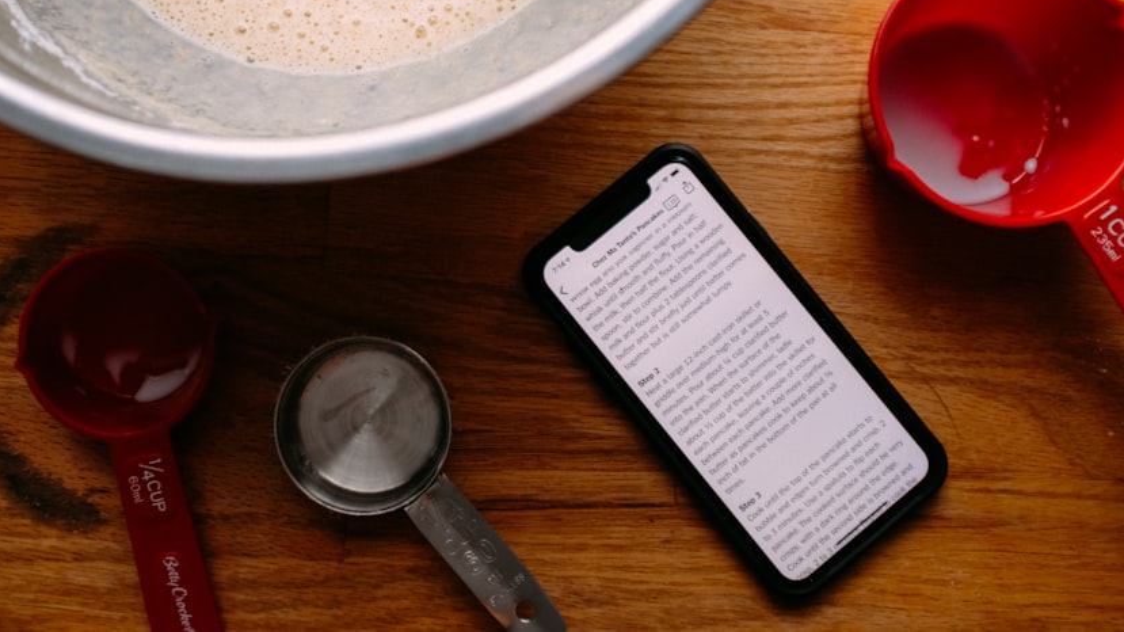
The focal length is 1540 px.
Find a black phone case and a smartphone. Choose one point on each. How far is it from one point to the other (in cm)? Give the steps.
Black phone case: at (648, 423), depth ≈ 50.7 cm
Smartphone: at (735, 372), depth ≈ 51.4 cm
Difference in the image plane ≈ 3.4 cm
Depth difference = 51.4 - 50.7 = 0.7 cm
Straight-line distance = √(difference in the image plane² + depth difference²) = √(3.4² + 0.7²) = 3.5 cm
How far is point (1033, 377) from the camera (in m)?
0.515
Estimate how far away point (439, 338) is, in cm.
51.2
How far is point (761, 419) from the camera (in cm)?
51.3
